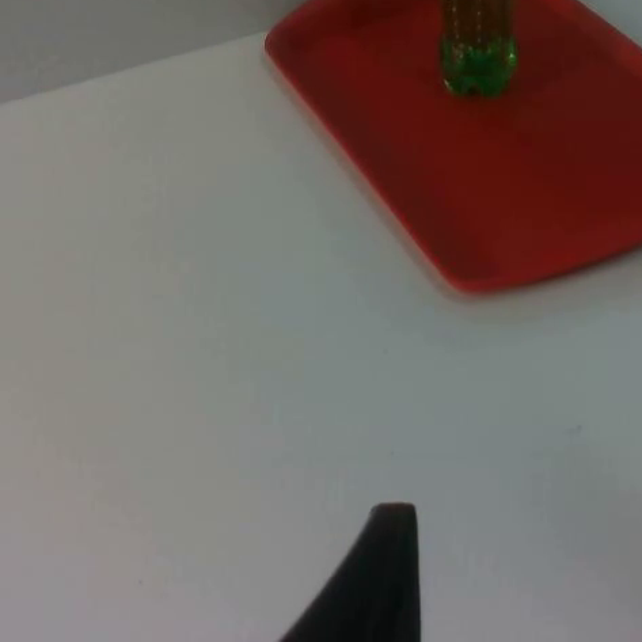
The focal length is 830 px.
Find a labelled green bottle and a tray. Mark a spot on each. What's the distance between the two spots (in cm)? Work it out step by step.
Labelled green bottle: at (478, 44), depth ≈ 62.1 cm
Tray: at (532, 183), depth ≈ 58.6 cm
Gap across the image ≈ 11.5 cm
Depth gap = 62.1 - 58.6 = 3.5 cm
Distance = sqrt(gap across the image^2 + depth gap^2) = sqrt(11.5^2 + 3.5^2) = 12.0 cm
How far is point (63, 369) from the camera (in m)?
0.501
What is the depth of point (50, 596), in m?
0.410
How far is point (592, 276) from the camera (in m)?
0.534
